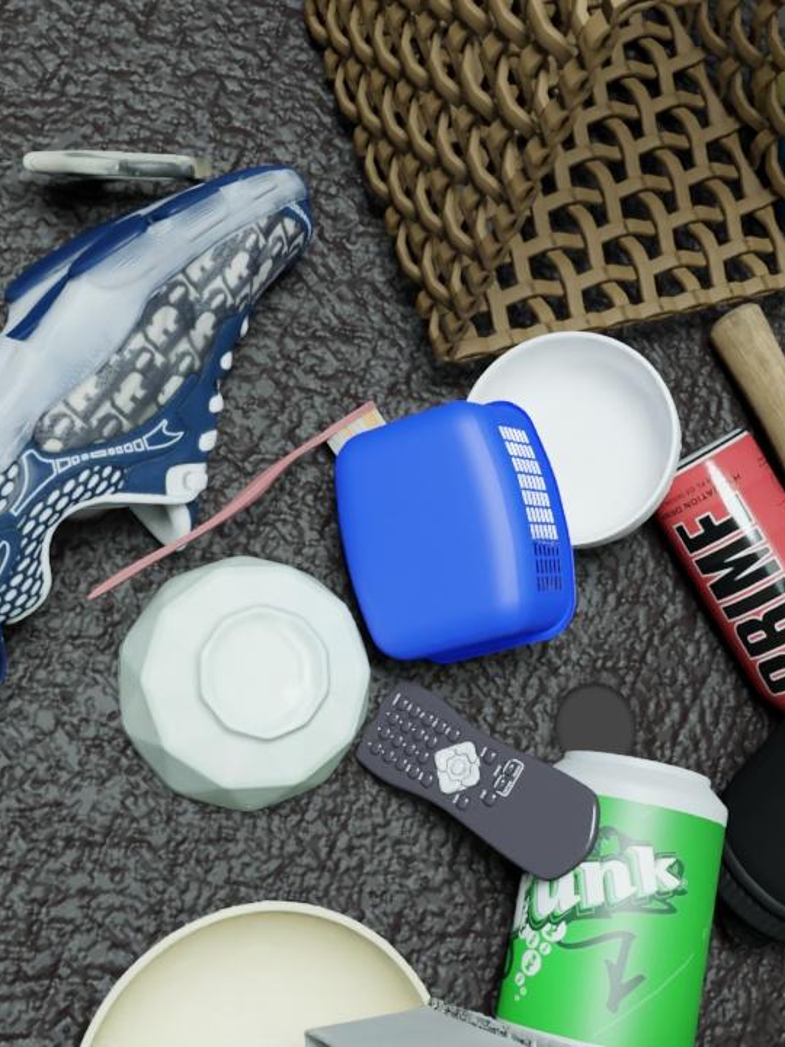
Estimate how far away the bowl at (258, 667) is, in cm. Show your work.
Edge pixels: (244, 556), (244, 811)
True size parallel to the image plane ≈ 11.3 cm
Apparent size = 811 − 556 = 255 px
Focal length ≈ 1330 px
Distance = focal length × true size / apparent size = 1330 × 11.3 / 255 = 58.9 cm
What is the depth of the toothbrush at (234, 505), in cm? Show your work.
Edge pixels: (94, 599), (375, 405)
True size parallel to the image plane ≈ 15.3 cm
Apparent size = √((375 − 94)² + (599 − 405)²) = 341 px
Distance = focal length × true size / apparent size = 1330 × 15.3 / 341 = 59.7 cm
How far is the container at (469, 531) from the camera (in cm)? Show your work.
Edge pixels: (423, 411), (483, 656)
True size parallel to the image plane ≈ 11.5 cm
Apparent size = √((483 − 423)² + (656 − 411)²) = 252 px
Distance = focal length × true size / apparent size = 1330 × 11.5 / 252 = 60.7 cm
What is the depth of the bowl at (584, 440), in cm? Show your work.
Edge pixels: (520, 343), (647, 520)
True size parallel to the image plane ≈ 10.6 cm
Apparent size = √((647 − 520)² + (520 − 343)²) = 218 px
Distance = focal length × true size / apparent size = 1330 × 10.6 / 218 = 64.7 cm
